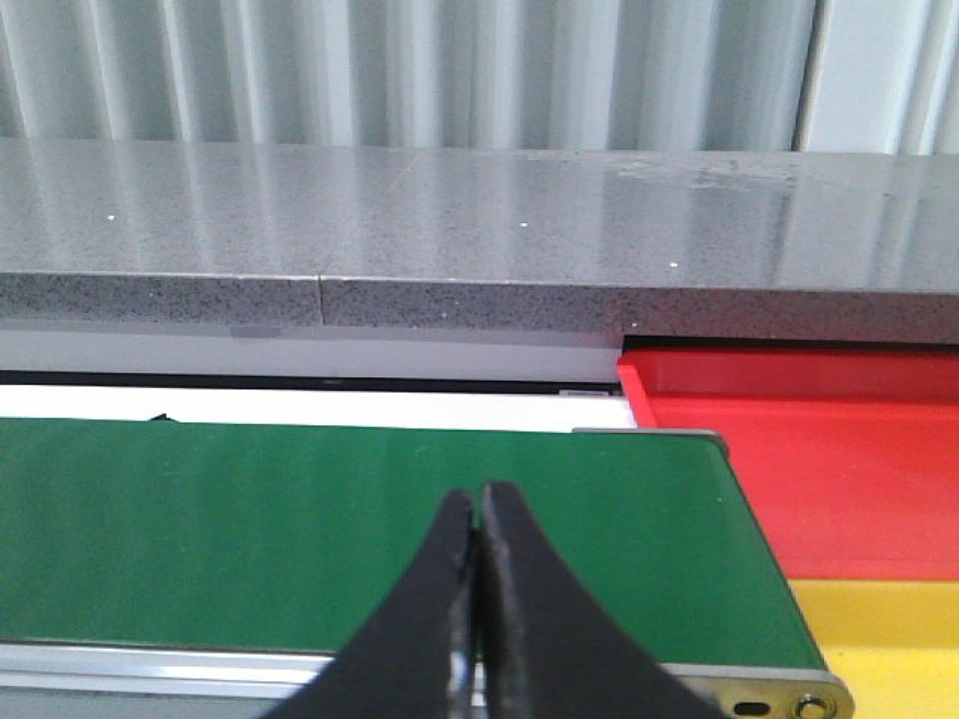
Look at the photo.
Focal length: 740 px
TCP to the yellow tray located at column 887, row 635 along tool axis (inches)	7
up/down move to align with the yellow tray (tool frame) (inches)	7 down
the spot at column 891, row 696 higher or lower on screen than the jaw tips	lower
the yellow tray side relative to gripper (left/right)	right
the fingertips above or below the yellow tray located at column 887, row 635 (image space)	above
